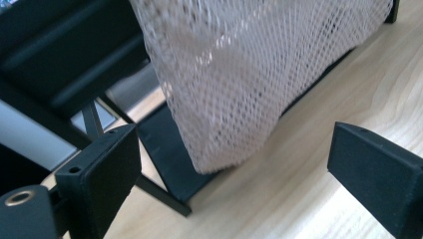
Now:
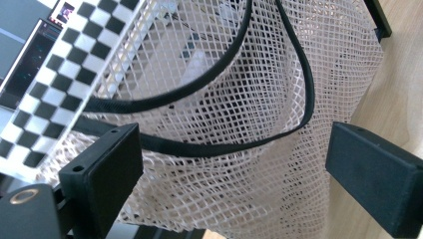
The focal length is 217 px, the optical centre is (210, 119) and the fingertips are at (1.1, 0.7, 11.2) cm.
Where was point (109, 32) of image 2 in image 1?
out of view
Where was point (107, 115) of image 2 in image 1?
out of view
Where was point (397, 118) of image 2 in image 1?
[367, 89]
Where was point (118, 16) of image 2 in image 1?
out of view
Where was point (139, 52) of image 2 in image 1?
out of view
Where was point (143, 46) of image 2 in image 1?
out of view
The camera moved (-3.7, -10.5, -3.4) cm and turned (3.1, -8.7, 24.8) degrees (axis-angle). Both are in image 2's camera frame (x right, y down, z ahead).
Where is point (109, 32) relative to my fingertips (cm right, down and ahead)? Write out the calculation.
In image 1: out of view, so can't triangulate
Depth by eye ≈ 11.8 cm
Right of the camera = (x − centre x) × depth / focal length = (109 − 210) × 11.8 / 217 = -5.5 cm
Down from the camera = (y − centre y) × depth / focal length = (32 − 119) × 11.8 / 217 = -4.7 cm
Offset = (right, down, depth) − fingertips = (-5.5, -4.7, 11.8) − (1.1, 0.7, 11.2) = (-6.6, -5.4, 0.6) cm
Is that point where the fingertips would close? no
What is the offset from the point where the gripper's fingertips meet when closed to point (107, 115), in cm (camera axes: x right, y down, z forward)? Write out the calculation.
In image 1: out of view, so can't triangulate
Depth by eye ≈ 12.3 cm
Right of the camera = (x − centre x) × depth / focal length = (107 − 210) × 12.3 / 217 = -5.8 cm
Down from the camera = (y − centre y) × depth / focal length = (115 − 119) × 12.3 / 217 = -0.2 cm
Offset = (right, down, depth) − fingertips = (-5.8, -0.2, 12.3) − (1.1, 0.7, 11.2) = (-6.9, -0.9, 1.1) cm
Is that point where the fingertips would close? no
